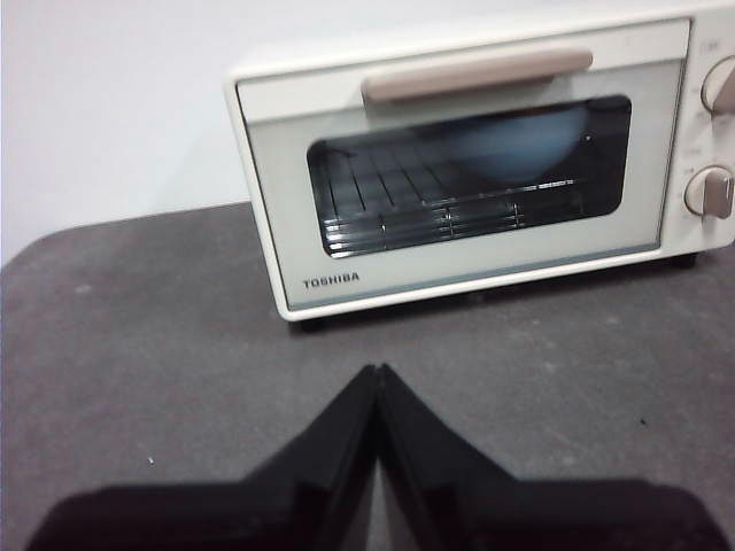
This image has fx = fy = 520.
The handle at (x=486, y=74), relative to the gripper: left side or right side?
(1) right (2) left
(1) right
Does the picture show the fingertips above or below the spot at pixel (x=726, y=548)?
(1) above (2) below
(1) above
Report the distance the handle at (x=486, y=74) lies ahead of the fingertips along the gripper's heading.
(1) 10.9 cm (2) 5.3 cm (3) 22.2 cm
(3) 22.2 cm
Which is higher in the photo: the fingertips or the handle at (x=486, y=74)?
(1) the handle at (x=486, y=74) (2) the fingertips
(1) the handle at (x=486, y=74)
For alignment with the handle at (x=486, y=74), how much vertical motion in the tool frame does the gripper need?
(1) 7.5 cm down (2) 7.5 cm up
(2) 7.5 cm up
